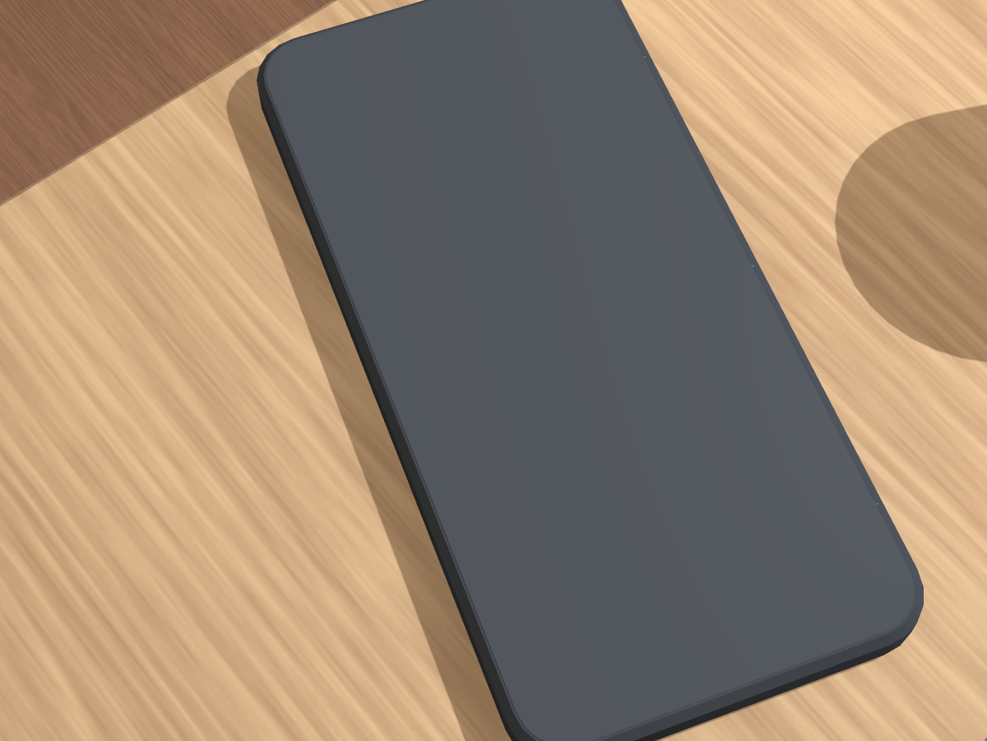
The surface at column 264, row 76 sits 36.9 cm from the camera.
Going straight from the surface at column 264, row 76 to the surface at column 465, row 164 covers 4.5 cm.
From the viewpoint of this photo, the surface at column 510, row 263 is 34.8 cm away.
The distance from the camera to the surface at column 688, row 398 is 33.5 cm.
